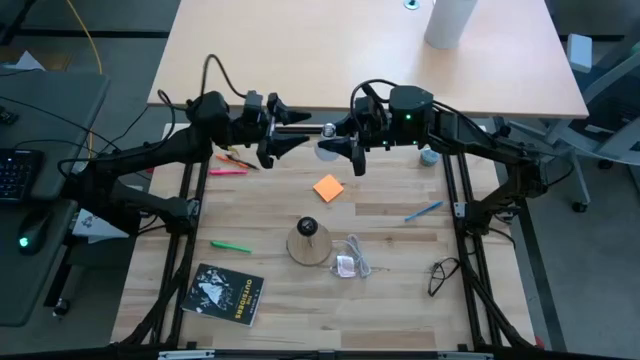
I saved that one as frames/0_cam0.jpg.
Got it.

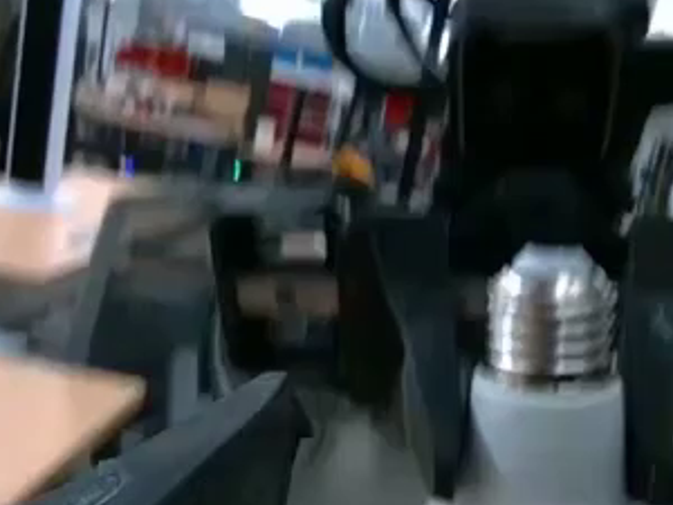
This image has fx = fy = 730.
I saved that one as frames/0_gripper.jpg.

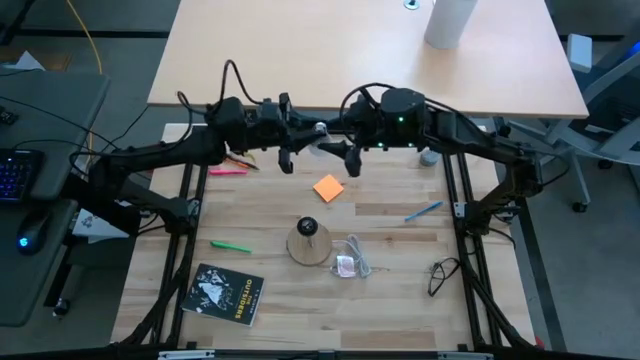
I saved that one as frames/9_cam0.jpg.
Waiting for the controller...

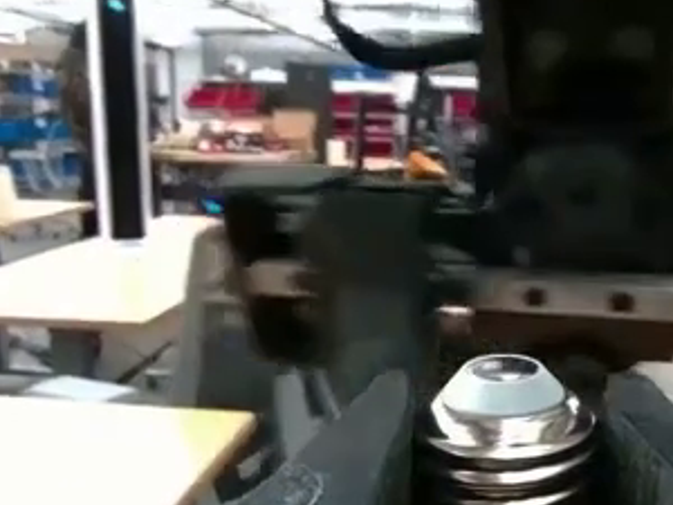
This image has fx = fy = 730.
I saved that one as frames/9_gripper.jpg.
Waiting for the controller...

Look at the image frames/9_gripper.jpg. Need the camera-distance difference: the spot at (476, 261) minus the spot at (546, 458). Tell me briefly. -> Around 9.3cm deeper.
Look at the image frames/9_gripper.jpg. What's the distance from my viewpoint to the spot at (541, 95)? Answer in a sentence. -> The depth is 17.1cm.
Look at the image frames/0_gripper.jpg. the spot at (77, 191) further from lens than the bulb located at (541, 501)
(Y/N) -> Y
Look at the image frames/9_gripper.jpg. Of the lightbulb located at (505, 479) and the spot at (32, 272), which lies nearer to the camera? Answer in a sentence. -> It looks like the lightbulb located at (505, 479) is nearer.
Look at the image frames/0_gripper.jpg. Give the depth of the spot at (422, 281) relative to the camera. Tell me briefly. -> Depth: 18.0cm.
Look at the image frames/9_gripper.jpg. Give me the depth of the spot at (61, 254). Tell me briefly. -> Roughly 273.1cm.
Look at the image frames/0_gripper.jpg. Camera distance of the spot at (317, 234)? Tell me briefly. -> Around 21.8cm.
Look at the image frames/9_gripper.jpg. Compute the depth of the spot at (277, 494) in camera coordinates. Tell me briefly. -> About 6.9cm.
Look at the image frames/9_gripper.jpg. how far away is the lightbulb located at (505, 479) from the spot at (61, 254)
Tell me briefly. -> About 281.9cm.
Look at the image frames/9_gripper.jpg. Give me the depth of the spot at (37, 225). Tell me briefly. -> Around 331.8cm.
